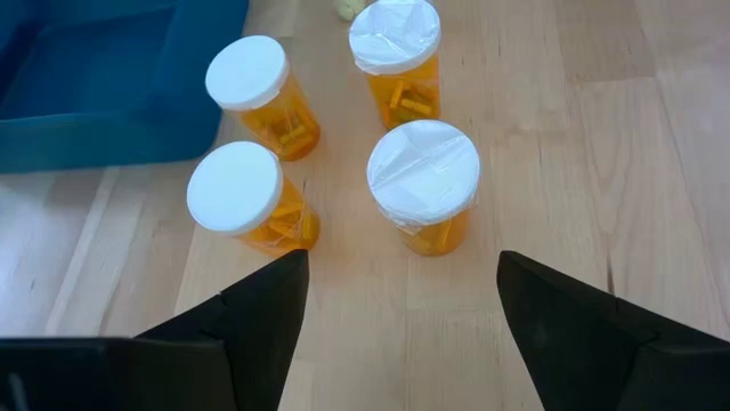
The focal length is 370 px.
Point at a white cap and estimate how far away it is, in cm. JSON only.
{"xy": [236, 180], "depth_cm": 16.7}
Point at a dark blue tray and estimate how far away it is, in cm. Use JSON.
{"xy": [64, 41], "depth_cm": 36.2}
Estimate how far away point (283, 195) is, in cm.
17.1
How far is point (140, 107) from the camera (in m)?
0.205
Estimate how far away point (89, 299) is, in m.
0.239
